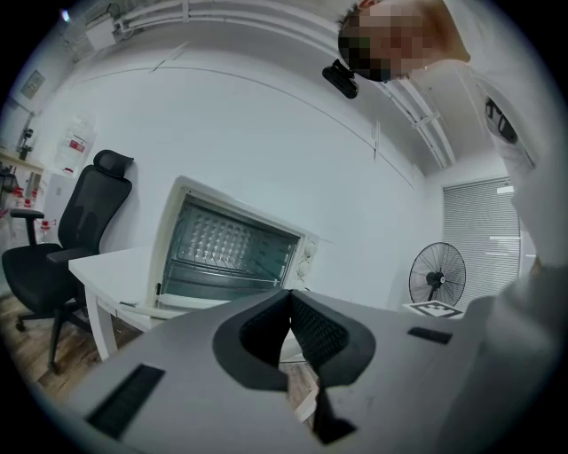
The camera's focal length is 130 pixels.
Say which is more distant from the camera: the open oven at x=226, y=248 or pixel x=399, y=218.
A) the open oven at x=226, y=248
B) pixel x=399, y=218
Answer:
B)
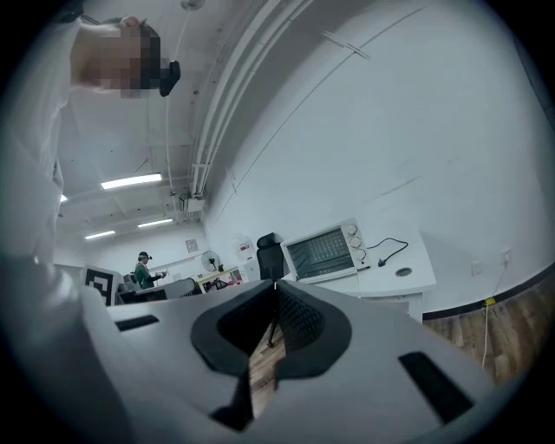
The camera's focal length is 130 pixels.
Say which is more distant from the camera: the black chair at x=269, y=256 or the toaster oven at x=328, y=252.
A) the black chair
B) the toaster oven
Answer:
A)
